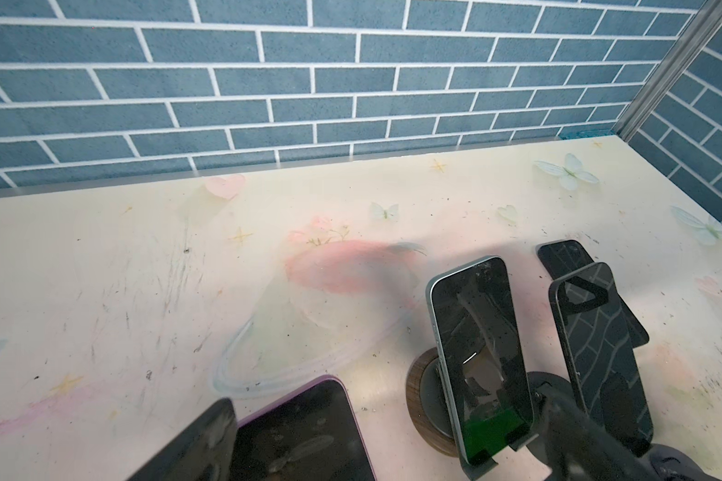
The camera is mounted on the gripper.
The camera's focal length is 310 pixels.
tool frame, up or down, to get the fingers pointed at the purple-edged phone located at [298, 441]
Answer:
You'd move down.
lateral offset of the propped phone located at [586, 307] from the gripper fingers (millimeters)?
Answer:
Looks like 163 millimeters right.
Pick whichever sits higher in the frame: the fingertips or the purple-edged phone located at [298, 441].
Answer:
The fingertips are higher in the frame.
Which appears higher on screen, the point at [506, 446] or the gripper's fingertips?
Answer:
The gripper's fingertips are higher in the image.
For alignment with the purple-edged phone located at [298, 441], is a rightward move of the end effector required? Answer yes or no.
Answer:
no
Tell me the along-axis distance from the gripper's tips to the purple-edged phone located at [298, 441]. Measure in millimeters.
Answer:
About 44 millimeters along the axis.
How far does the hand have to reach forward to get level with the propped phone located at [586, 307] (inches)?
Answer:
It's 5.2 inches.
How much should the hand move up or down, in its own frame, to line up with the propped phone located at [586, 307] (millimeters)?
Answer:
You'd move 74 millimeters down.
